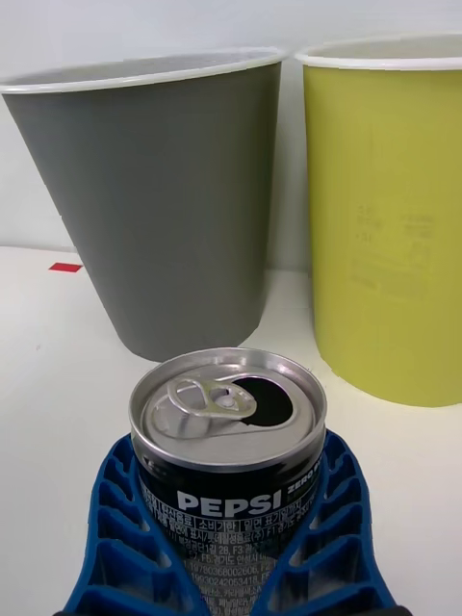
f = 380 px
Checking: how far is the light green bin near (390, 213) from my camera right now? Give it in mm. It's 201 mm away.
If I'm looking through this camera, how far away is the spot at (196, 272)? Give it in mm. Approximately 287 mm.
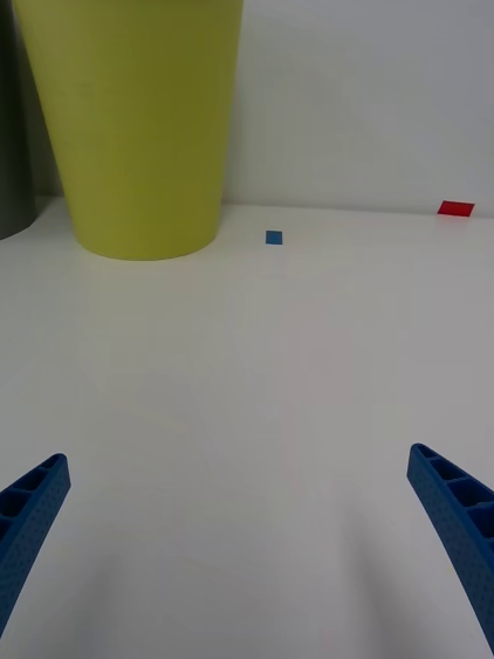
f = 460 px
Checking: how far is the spot at (177, 388) from my camera right now? Give it in mm. It's 307 mm away.
If I'm looking through this camera, how far away is the spot at (285, 569)? Give it in mm. Approximately 209 mm.
